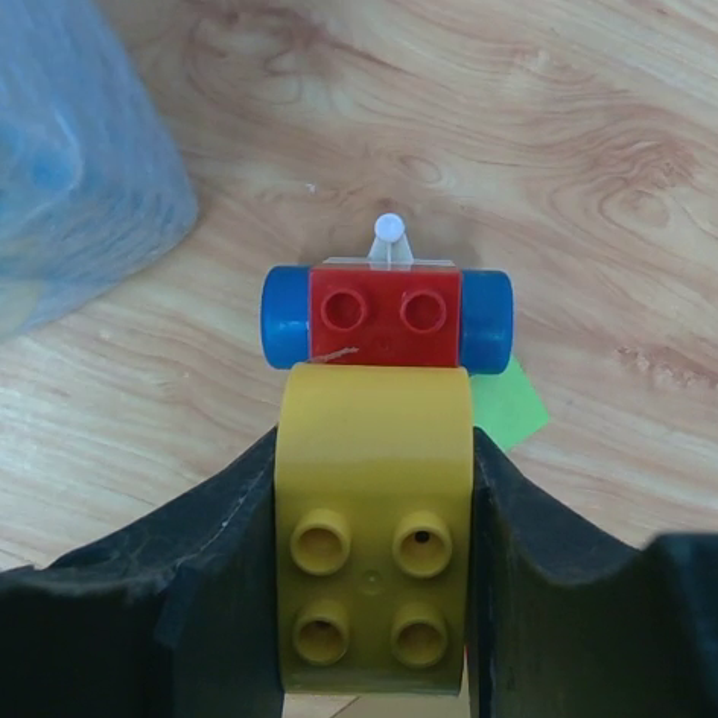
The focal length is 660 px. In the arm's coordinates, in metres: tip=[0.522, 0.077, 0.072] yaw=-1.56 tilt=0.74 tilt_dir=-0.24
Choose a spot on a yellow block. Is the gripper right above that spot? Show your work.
Yellow block: at (374, 420)
Going straight down, the gripper lands at: (381, 434)
Offset right in the image ≈ -0.007 m
Offset up in the image ≈ 0.011 m
Image right, in the arm's axes = (cos(yaw), sin(yaw)) = (cos(-1.56), sin(-1.56)) = (0.011, -1.000)
Image up, in the arm's axes = (-sin(yaw), cos(yaw)) = (1.000, 0.011)
Move = offset right · image right + offset up · image up = -0.007 · (0.011, -1.000) + 0.011 · (1.000, 0.011) = (0.011, 0.007) m
New position = tip + move = (0.522, 0.077) + (0.011, 0.007) = (0.533, 0.084) m
Length of the move = √(0.011² + 0.007²) = 0.013 m
Lined up (within 0.02 m)? 0.013 < 0.02, so yes
